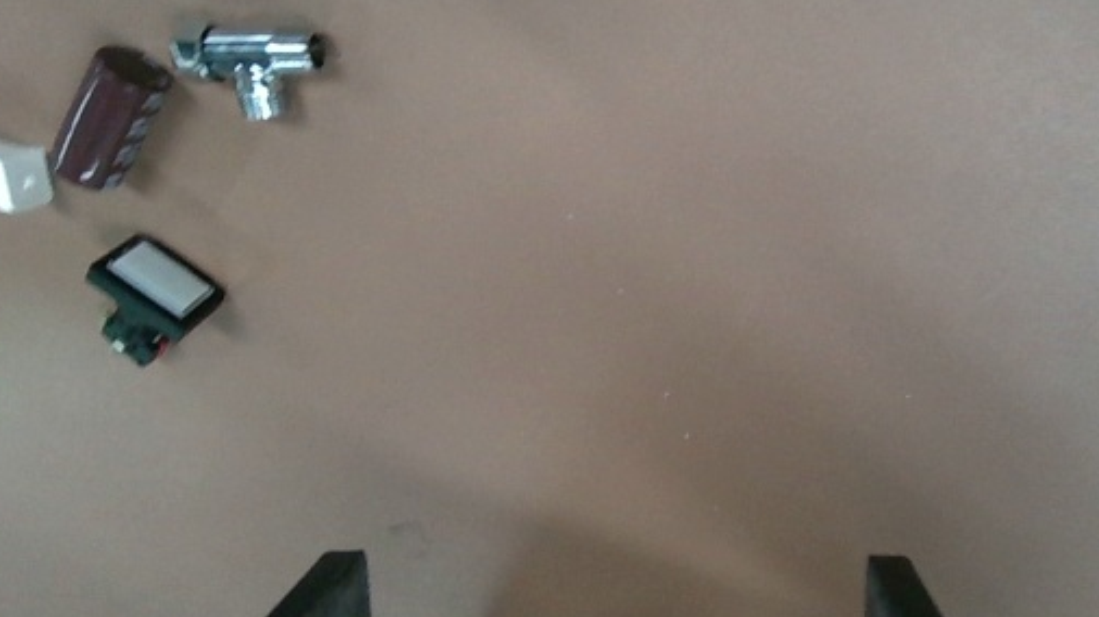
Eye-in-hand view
length of the brown cylinder at pixel x=111, y=116	2.7 inches
distance from camera to the black switch at pixel x=159, y=292	15.4 inches
estimated 3D distance, the chrome fitting at pixel x=250, y=55 to the black switch at pixel x=159, y=292	5.0 inches
